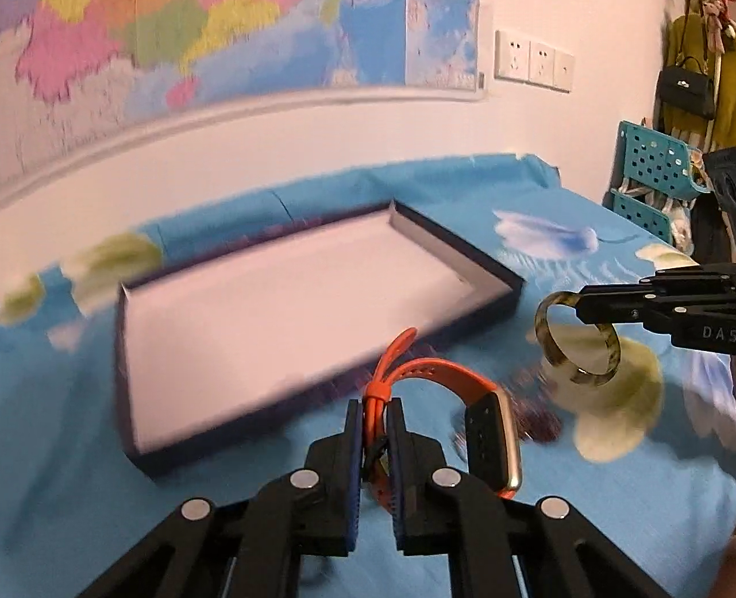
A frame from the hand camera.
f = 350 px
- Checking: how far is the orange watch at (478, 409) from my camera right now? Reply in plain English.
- Estimated at 128 millimeters.
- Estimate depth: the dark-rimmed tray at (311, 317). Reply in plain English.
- It's about 272 millimeters away.
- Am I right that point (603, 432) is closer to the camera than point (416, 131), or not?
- yes
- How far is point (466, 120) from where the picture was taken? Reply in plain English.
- Estimated at 486 millimeters.
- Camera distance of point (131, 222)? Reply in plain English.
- It's 325 millimeters away.
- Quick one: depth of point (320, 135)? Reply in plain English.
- The depth is 394 millimeters.
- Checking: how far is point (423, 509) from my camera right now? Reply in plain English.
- Point (423, 509) sits about 65 millimeters away.
